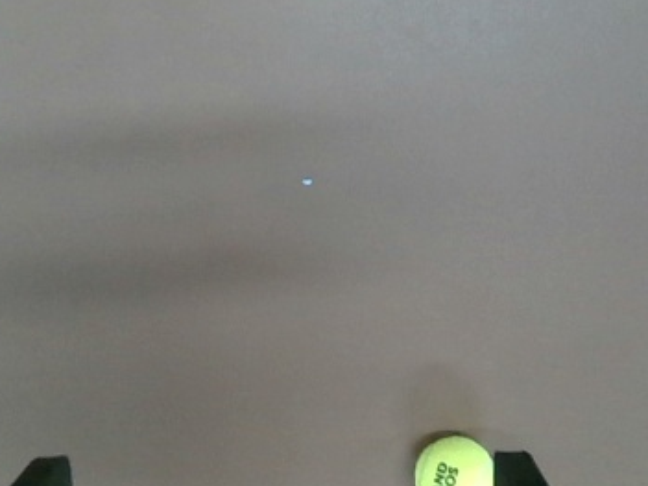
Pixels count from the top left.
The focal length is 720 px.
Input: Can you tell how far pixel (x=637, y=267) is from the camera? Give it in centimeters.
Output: Estimated at 58.7 centimeters.
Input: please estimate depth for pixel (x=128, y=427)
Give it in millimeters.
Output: I'd estimate 624 millimeters.
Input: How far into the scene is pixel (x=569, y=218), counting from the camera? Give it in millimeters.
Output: 576 millimeters, roughly.
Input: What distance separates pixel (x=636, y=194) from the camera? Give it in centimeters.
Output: 57.1 centimeters.
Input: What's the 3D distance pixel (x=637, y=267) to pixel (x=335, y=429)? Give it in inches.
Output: Around 11.4 inches.
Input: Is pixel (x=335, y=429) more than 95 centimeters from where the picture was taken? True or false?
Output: False
